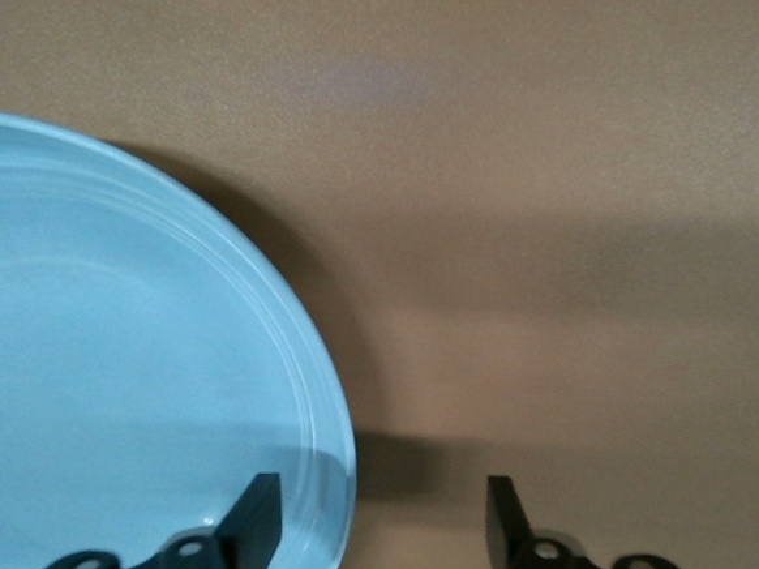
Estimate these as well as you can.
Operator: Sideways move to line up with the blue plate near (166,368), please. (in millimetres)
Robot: left: 72 mm
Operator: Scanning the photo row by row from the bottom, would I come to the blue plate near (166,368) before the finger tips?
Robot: no
